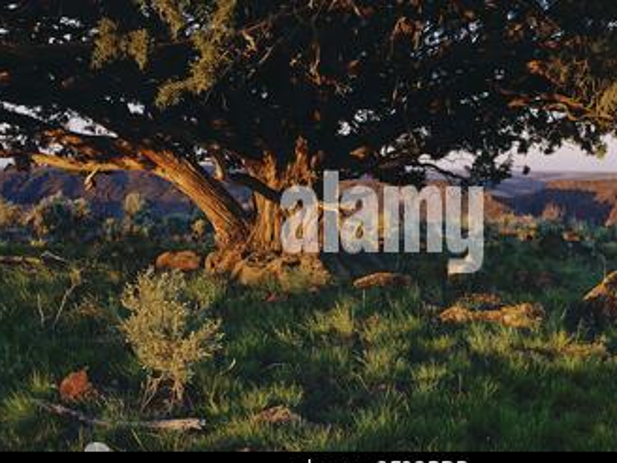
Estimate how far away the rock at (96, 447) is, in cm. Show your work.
Edges: (83, 450), (112, 450)
True size ≈ 19.4 cm
Apparent size = 112 − 83 = 29 px
Focal length ≈ 800 px
Depth = focal length × true size / apparent size = 800 × 19.4 / 29 = 535.2 cm
